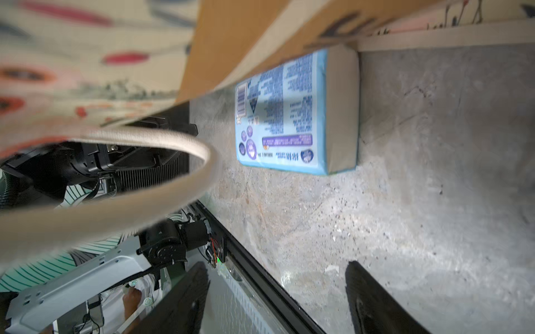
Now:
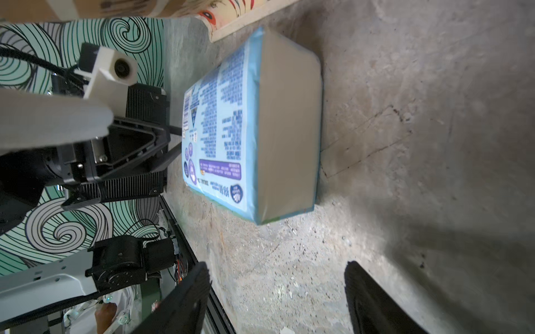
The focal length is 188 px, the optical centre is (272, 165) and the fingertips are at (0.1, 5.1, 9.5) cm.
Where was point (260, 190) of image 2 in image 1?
[328, 151]
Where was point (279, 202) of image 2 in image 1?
[338, 161]
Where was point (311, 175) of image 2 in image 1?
[354, 143]
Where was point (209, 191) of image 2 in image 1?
[272, 161]
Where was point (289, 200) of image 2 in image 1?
[342, 160]
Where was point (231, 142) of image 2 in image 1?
[301, 120]
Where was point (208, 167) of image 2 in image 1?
[274, 142]
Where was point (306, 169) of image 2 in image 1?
[351, 138]
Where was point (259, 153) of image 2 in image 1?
[327, 125]
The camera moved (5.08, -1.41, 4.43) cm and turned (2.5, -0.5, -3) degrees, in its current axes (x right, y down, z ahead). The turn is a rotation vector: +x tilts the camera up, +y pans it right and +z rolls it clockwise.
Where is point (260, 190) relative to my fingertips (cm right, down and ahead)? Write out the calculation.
Same point in image 1: (328, 151)
Lens distortion: small
With the camera's turn undone = (328, 151) rotated by (-2.5, 0.5, 3) degrees = (330, 162)
Disparity in x = 330 - 260 = 70 px
Pixels from centre = 330 - 272 = 58 px
Depth = (focal length × move right - pixels from centre × move ahead) / disparity = (188 × 5.08 - 58 × 4.43) / 70 = (955.04 - 256.94) / 70 = 698.1 / 70 = 10.0 cm
Right of the camera = (x - centre x) × depth / focal length = (260 - 272) × 10.0 / 188 = -0.6 cm
Down from the camera = (y - centre y) × depth / focal length = (190 - 165) × 10.0 / 188 = 1.3 cm
Offset = (right, down, depth) - fingertips = (-0.6, 1.3, 10.0) - (0.1, 5.1, 9.5) = (-0.7, -3.8, 0.5) cm
Would closing now pinch that exact spot? no
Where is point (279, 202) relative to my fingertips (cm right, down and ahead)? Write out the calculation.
Same point in image 1: (338, 161)
Lens distortion: small
With the camera's turn undone = (338, 161) rotated by (-2.5, 0.5, 3) degrees = (340, 173)
Disparity in x = 340 - 279 = 61 px
Pixels from centre = 340 - 272 = 68 px
Depth = (focal length × move right - pixels from centre × move ahead) / disparity = (188 × 5.08 - 68 × 4.43) / 61 = (955.04 - 301.24) / 61 = 653.8 / 61 = 10.7 cm
Right of the camera = (x - centre x) × depth / focal length = (279 - 272) × 10.7 / 188 = 0.4 cm
Down from the camera = (y - centre y) × depth / focal length = (202 - 165) × 10.7 / 188 = 2.1 cm
Offset = (right, down, depth) - fingertips = (0.4, 2.1, 10.7) - (0.1, 5.1, 9.5) = (0.3, -3.0, 1.2) cm
Would closing now pinch that exact spot? no
